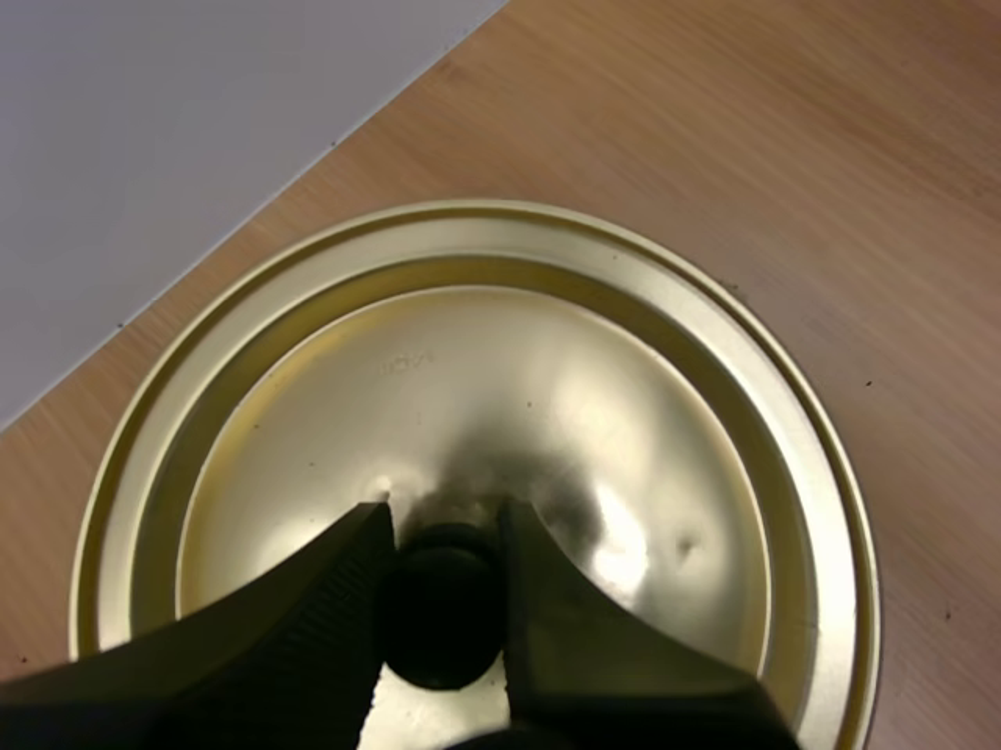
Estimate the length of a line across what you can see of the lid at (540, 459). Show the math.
True size ≈ 16.3 cm
Edges: (131, 408), (860, 500)
Apparent size = √((860 - 131)² + (500 - 408)²) = 735 px
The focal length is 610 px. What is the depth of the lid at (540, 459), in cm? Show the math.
Distance from the camera = focal length · true size / apparent size = 610 · 16.3 / 735 = 13.5 cm
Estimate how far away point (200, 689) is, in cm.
5.5
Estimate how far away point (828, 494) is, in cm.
12.8
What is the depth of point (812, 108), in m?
0.30
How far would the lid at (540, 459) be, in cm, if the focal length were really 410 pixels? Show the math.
Distance from the camera = focal length · true size / apparent size = 410 · 16.3 / 735 = 9.1 cm
